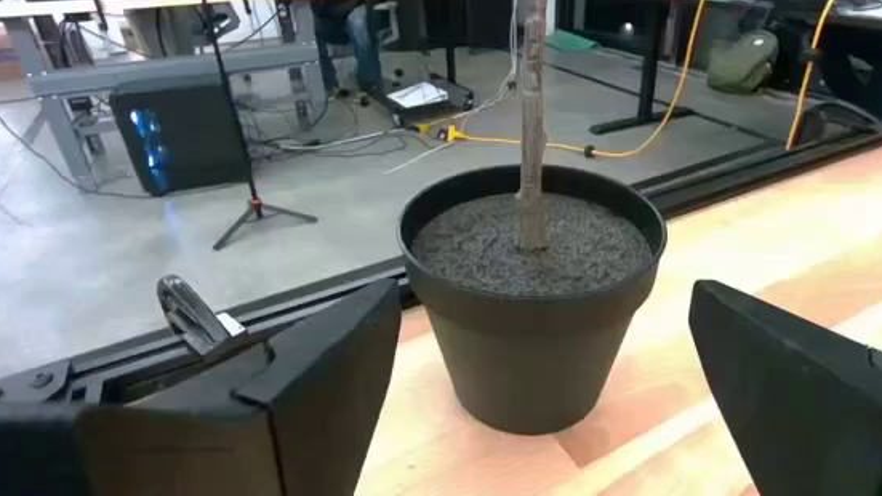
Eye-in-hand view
I need to know whether the black pot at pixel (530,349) is less than 20 cm from the hand's fingertips. (Y/N)
Answer:
Y.
